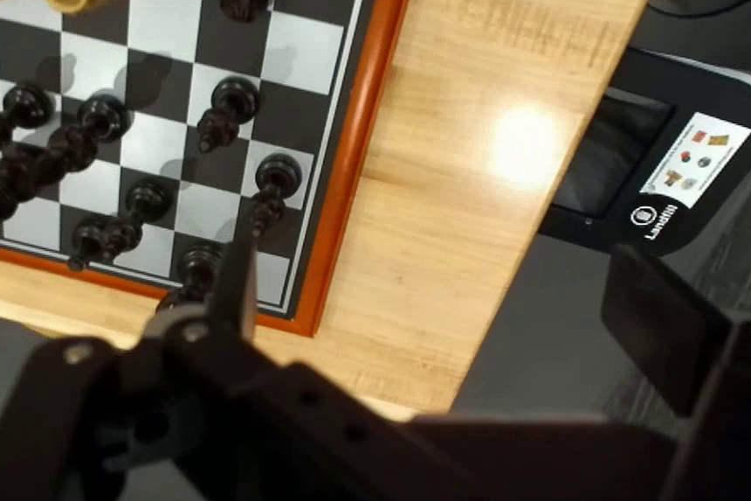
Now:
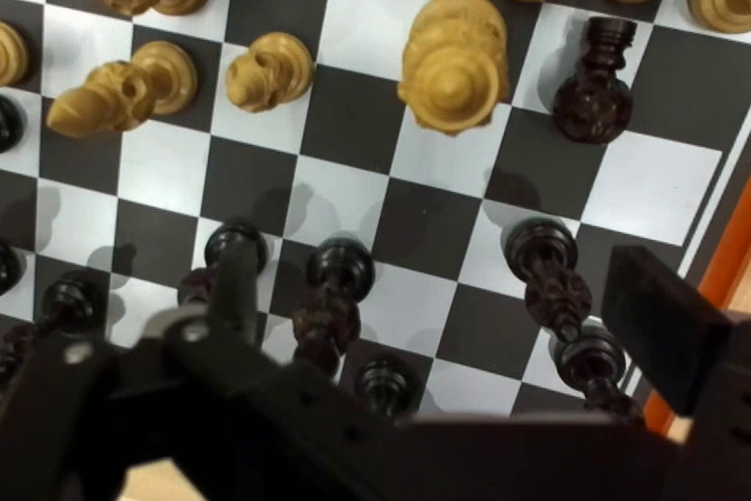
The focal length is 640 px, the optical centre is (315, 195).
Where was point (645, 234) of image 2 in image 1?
[306, 87]
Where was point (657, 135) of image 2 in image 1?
[299, 15]
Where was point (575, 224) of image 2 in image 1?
[257, 80]
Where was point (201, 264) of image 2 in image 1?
[2, 114]
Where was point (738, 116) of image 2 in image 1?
[349, 1]
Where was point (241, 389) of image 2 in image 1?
on the gripper
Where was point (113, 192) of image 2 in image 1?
out of view
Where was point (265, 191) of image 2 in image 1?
[43, 59]
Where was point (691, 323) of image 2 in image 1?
on the gripper
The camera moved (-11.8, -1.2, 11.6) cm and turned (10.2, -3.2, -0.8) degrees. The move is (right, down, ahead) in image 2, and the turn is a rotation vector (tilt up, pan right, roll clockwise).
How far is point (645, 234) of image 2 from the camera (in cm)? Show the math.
Match in image 1: (306, 87)
Lens distortion: small
Without the rotation = (306, 87) rotated by (-10.2, 3.2, 0.8) degrees = (342, 202)
Disparity in x = 342 - 645 = -303 px
Pixels from centre = 342 - 315 = 27 px
Depth = (focal length × move right - pixels from centre × move ahead) / disparity = (640 × (-11.8) - 27 × 11.6) / (-303) = (-7552 - 313.2) / (-303) = -7865.2 / (-303) = 26.0 cm
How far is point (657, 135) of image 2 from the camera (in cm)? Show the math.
Match in image 1: (299, 15)
Lens distortion: small
Without the rotation = (299, 15) rotated by (-10.2, 3.2, 0.8) degrees = (336, 133)
Disparity in x = 336 - 657 = -321 px
Pixels from centre = 336 - 315 = 21 px
Depth = (focal length × move right - pixels from centre × move ahead) / disparity = (640 × (-11.8) - 21 × 11.6) / (-321) = (-7552 - 243.6) / (-321) = -7795.6 / (-321) = 24.3 cm
